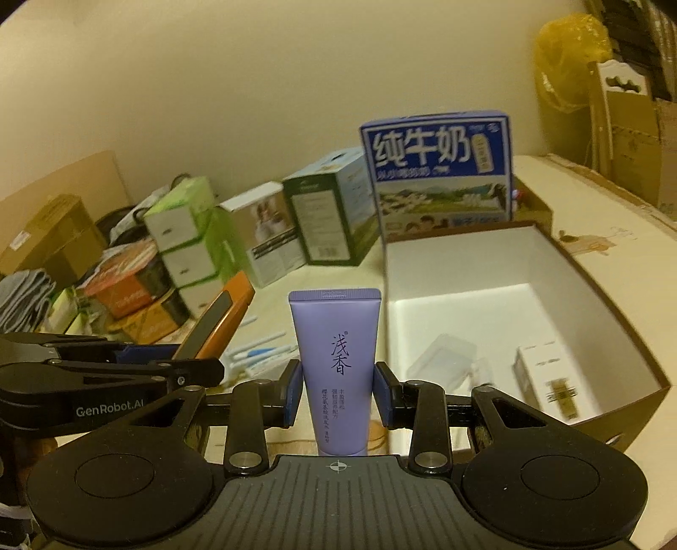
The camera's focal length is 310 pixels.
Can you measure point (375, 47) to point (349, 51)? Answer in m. approx 0.100 m
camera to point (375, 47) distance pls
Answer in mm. 942 mm, roughly.
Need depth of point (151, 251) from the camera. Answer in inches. About 21.7 in from the camera.
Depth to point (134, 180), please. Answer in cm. 125.9 cm from the camera.
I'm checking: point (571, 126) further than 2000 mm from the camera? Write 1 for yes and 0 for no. 0
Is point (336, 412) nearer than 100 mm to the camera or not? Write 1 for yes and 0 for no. 0
